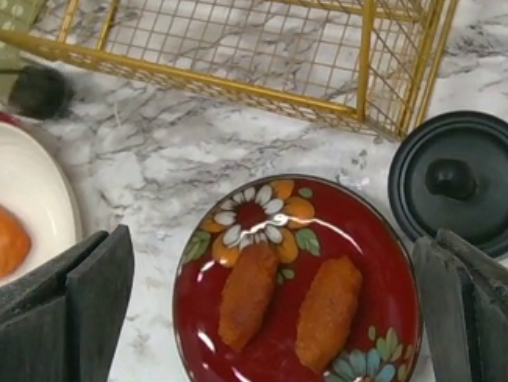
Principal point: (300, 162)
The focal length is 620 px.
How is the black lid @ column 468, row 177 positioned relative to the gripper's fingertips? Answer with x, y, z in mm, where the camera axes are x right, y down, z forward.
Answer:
[64, -14, 65]
